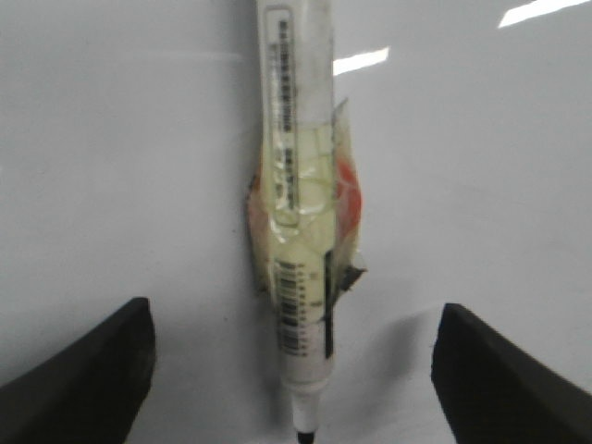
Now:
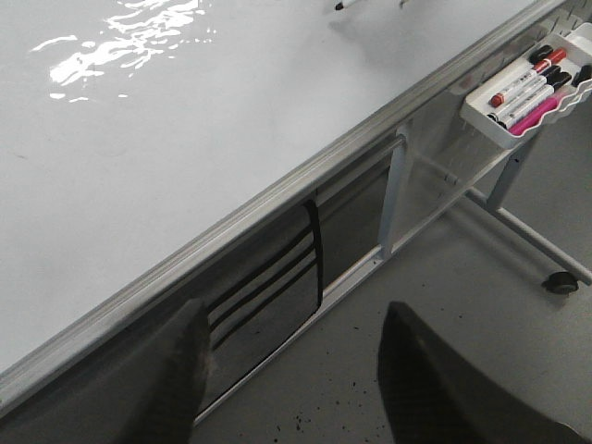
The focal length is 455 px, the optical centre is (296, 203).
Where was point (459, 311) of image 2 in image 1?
out of view
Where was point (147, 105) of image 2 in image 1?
out of view
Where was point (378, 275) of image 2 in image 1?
out of view
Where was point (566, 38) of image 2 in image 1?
out of view
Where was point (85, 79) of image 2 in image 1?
out of view
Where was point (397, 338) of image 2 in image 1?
on the gripper
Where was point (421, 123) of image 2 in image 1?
out of view
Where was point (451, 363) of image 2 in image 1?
on the gripper
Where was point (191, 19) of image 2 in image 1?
out of view
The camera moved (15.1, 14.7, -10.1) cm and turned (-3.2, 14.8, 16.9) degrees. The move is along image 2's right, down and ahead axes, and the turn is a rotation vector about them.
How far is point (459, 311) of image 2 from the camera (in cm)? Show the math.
Same point in image 1: out of view, so can't triangulate
Depth by eye: about 113.8 cm
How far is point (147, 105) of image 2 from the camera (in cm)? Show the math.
Same point in image 1: out of view, so can't triangulate
Depth by eye: about 29.2 cm
